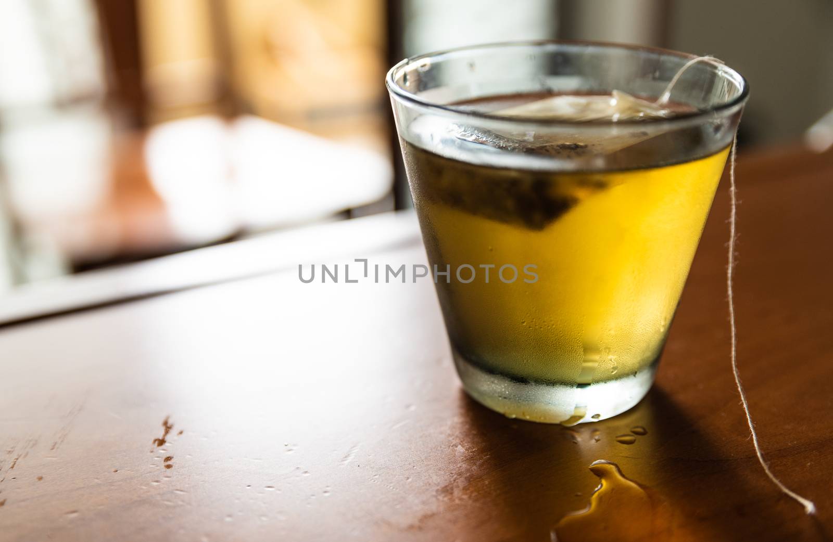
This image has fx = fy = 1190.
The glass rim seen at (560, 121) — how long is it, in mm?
81 mm
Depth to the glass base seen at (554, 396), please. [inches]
11.5 in
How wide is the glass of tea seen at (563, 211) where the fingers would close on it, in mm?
90 mm
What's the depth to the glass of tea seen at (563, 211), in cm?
26.7 cm
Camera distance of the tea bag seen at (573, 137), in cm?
26.3 cm
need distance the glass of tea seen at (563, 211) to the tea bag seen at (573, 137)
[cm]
1.7 cm
